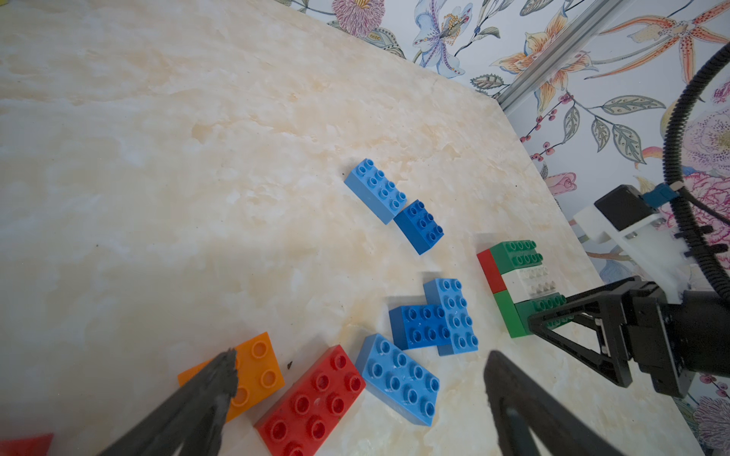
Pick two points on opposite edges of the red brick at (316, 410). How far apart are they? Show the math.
Actual span ≈ 3.4 cm
Edges: (291, 386), (334, 428)
Span in the image = √((334 - 291)² + (428 - 386)²) = 60 px
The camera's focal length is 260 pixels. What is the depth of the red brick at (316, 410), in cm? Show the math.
Depth = focal length × actual span / span in the image = 260 × 3.4 / 60 = 14.7 cm
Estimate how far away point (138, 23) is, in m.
0.24
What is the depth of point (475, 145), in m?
0.47
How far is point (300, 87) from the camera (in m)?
0.31
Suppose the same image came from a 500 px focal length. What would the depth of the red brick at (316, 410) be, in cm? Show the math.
Depth = focal length × actual span / span in the image = 500 × 3.4 / 60 = 28.3 cm
